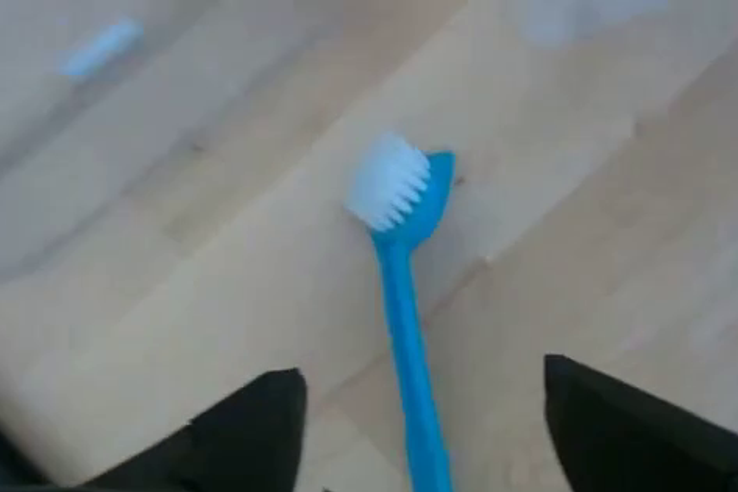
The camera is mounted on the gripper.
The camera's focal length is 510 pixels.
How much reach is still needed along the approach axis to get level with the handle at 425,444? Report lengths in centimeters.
7.6
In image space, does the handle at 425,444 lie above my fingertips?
no
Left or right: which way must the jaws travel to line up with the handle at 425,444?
right
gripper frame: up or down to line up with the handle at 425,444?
down
